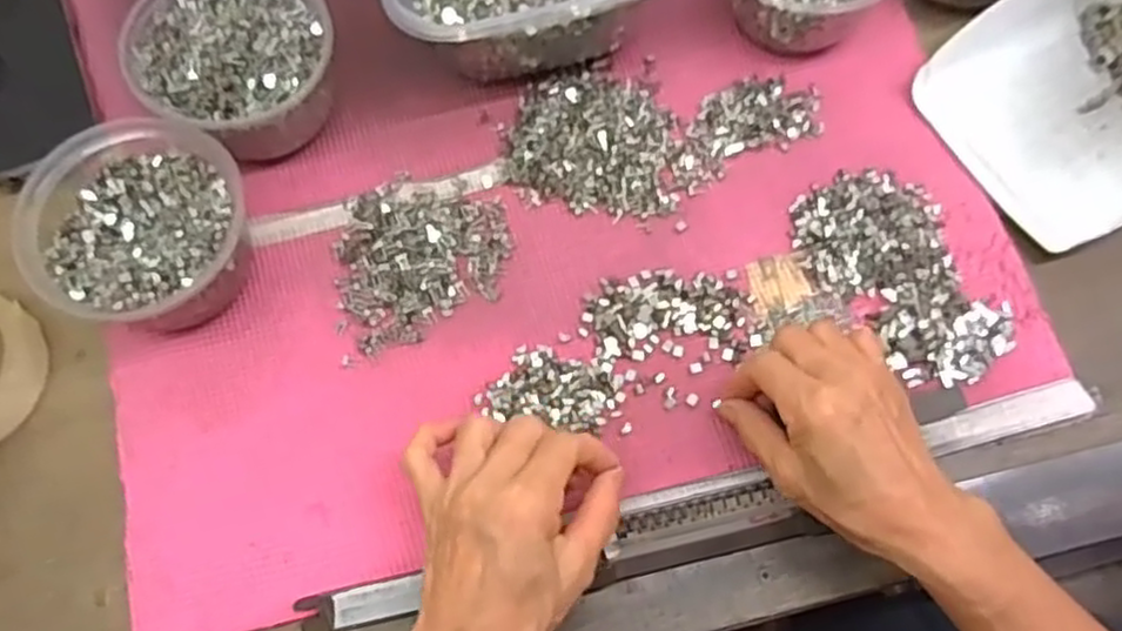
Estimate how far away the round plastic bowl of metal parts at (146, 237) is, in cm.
44.9
